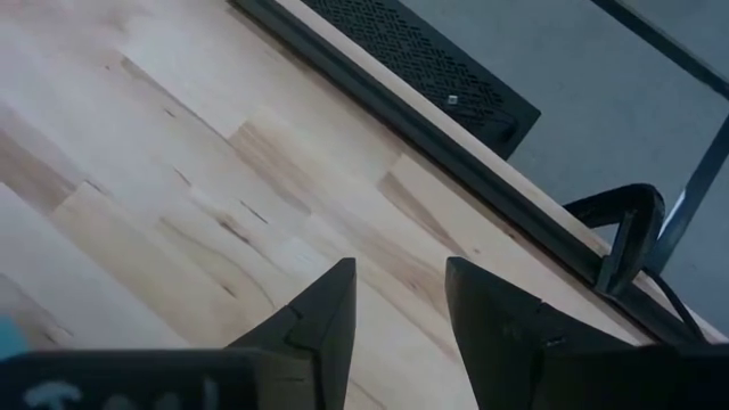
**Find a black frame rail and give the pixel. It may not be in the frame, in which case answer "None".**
(443, 149)

